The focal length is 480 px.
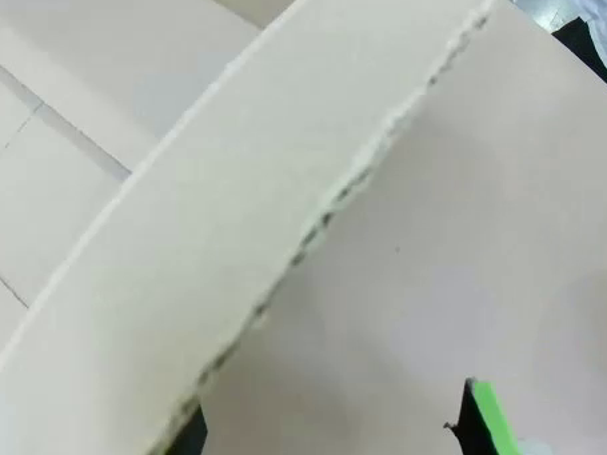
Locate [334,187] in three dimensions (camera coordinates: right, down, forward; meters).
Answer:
(0.009, -0.011, 0.136)

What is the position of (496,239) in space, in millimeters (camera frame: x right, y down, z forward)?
(118, 6, 276)

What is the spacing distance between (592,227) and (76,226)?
12.92 inches

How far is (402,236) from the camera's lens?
0.270 metres

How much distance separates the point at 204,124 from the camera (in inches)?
6.52

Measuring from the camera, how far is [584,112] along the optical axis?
0.305m

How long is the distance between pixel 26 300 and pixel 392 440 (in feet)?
0.728

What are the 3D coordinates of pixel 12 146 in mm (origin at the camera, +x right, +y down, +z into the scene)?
(-180, -53, 257)

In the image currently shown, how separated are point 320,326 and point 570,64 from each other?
27.2 centimetres

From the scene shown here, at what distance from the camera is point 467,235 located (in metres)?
0.274

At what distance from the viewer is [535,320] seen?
0.267 meters

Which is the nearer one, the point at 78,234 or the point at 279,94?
the point at 279,94

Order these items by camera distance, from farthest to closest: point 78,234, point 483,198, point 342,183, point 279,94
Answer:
point 483,198 → point 78,234 → point 279,94 → point 342,183

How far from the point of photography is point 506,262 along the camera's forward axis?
27.3 cm

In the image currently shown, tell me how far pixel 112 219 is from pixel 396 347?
0.554ft

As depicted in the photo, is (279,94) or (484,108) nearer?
(279,94)

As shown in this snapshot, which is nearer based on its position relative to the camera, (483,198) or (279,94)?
(279,94)

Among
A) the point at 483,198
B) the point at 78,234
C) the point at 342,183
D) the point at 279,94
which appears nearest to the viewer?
the point at 342,183

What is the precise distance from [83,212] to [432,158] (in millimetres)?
209

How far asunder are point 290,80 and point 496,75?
0.667ft

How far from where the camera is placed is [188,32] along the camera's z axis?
0.927 ft

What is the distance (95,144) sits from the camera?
262 millimetres

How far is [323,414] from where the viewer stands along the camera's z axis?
24.4cm
